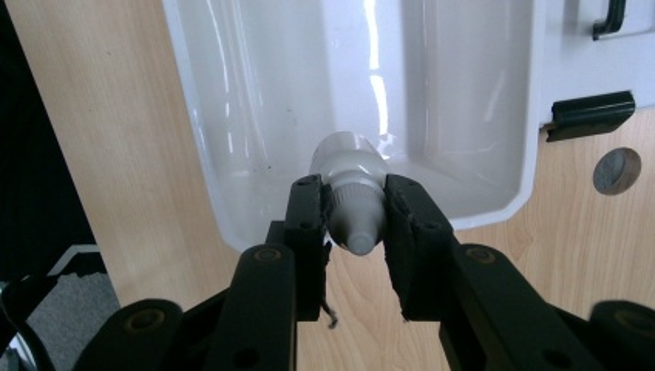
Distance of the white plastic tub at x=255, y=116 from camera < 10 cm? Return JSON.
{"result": false}
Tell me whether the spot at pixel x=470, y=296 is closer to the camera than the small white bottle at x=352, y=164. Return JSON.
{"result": true}
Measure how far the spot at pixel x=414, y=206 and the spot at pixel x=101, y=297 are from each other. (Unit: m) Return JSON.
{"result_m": 1.353}
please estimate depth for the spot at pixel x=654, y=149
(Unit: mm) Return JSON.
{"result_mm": 329}
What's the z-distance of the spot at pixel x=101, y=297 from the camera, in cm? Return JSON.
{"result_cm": 112.4}
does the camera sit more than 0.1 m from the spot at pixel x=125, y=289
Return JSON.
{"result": true}
